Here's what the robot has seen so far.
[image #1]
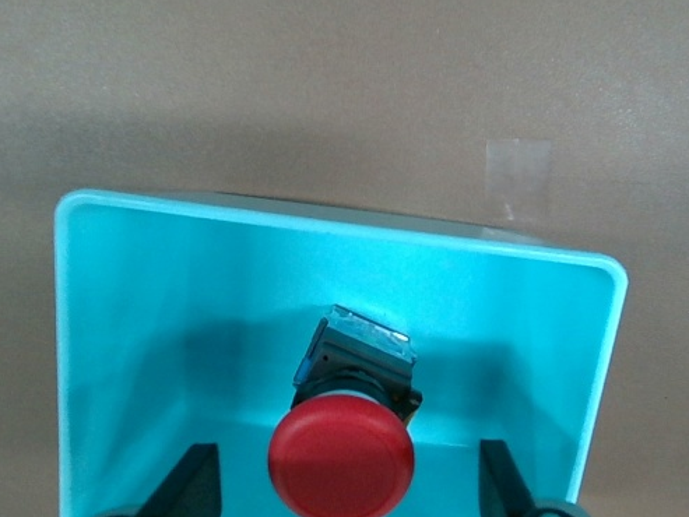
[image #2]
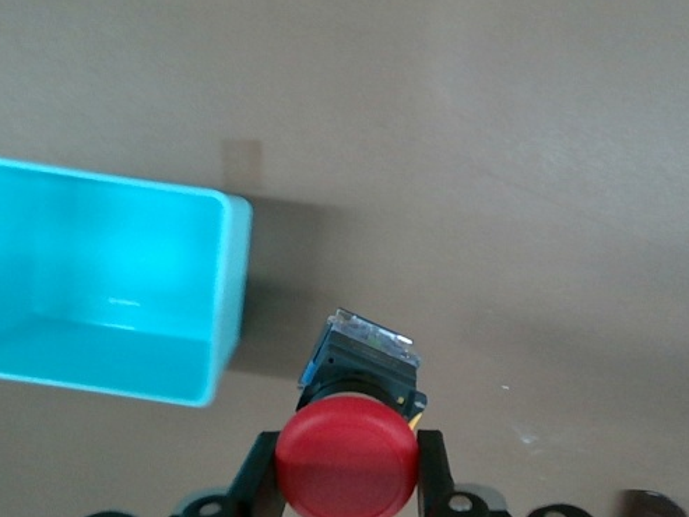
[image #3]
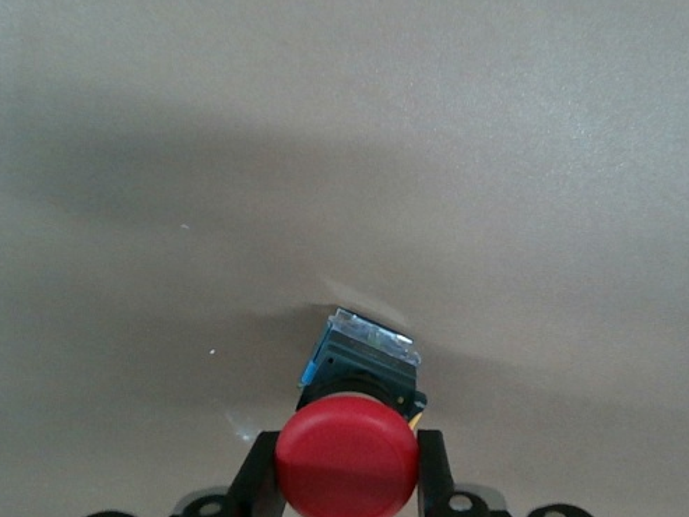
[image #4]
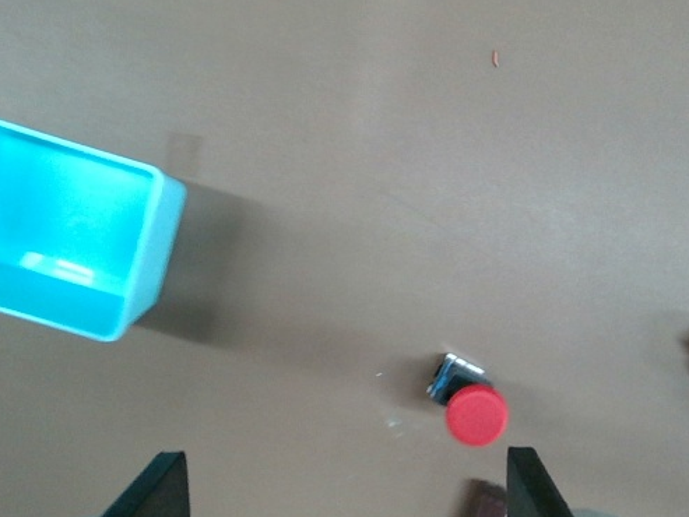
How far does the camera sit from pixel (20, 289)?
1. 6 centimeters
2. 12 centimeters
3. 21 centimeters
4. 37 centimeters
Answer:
4. 37 centimeters
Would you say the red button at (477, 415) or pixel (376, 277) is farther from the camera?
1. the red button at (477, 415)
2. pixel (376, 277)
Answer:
2. pixel (376, 277)
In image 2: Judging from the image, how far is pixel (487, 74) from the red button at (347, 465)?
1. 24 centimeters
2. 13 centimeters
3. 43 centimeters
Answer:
1. 24 centimeters
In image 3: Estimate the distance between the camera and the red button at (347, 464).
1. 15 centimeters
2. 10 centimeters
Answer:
1. 15 centimeters
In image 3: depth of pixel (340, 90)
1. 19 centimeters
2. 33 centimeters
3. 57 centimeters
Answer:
1. 19 centimeters
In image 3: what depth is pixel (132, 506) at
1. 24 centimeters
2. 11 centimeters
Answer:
1. 24 centimeters
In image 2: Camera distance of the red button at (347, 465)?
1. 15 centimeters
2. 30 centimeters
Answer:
1. 15 centimeters
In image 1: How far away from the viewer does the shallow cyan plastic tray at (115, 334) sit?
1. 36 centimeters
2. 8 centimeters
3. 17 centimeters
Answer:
3. 17 centimeters
